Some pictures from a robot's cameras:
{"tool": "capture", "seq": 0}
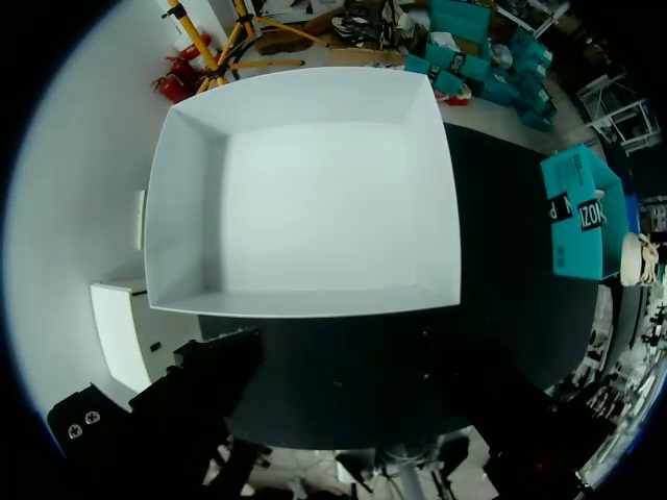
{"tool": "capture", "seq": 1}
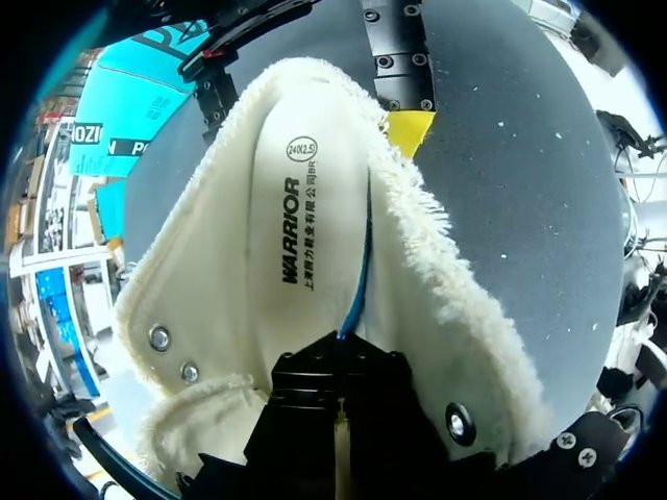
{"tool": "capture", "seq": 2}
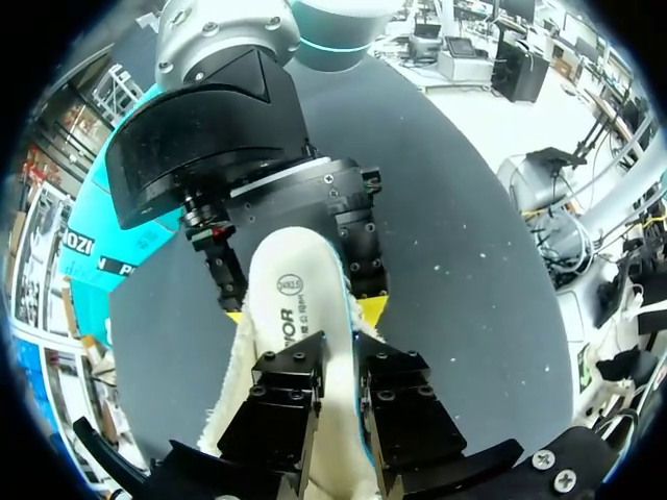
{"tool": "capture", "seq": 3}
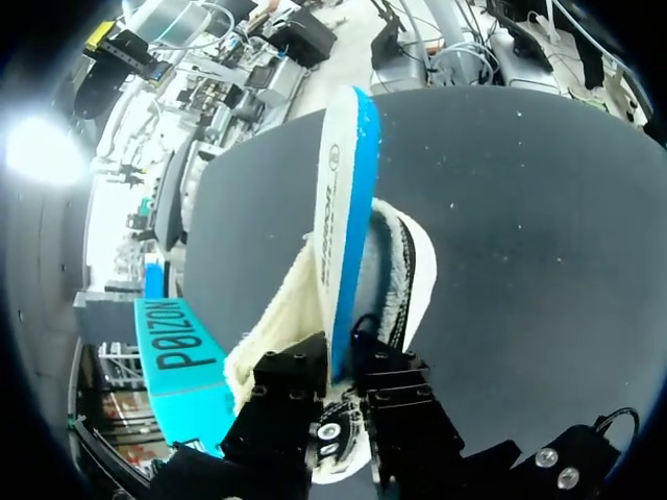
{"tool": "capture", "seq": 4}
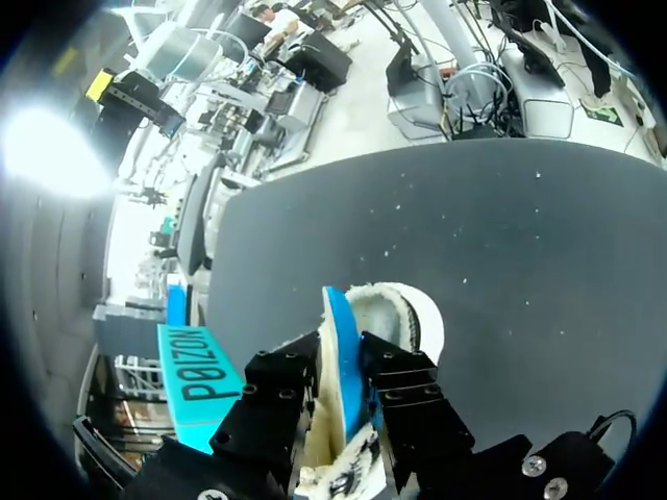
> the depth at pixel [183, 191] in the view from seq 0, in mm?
280
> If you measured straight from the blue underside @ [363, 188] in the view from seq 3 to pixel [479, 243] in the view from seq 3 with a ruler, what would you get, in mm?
96
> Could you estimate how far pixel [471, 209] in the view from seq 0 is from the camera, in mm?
347
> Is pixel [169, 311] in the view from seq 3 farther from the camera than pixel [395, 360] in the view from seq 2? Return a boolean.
True
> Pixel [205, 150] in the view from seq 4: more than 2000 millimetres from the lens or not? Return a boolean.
True
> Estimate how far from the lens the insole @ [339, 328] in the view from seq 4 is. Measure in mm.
103
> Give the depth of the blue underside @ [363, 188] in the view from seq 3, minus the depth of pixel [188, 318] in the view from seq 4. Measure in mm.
-1003
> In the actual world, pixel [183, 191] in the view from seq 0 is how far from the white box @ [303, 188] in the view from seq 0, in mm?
204
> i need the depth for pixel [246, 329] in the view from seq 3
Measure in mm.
273
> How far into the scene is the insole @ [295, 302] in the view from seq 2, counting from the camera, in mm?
118
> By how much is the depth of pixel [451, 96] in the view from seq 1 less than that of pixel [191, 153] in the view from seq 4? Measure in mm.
2809
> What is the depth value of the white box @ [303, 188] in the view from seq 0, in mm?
342
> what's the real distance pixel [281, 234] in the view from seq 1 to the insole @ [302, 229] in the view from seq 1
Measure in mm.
10
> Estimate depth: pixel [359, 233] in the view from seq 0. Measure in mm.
344
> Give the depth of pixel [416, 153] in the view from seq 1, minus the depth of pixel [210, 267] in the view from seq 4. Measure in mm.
-989
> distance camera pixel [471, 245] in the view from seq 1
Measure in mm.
96
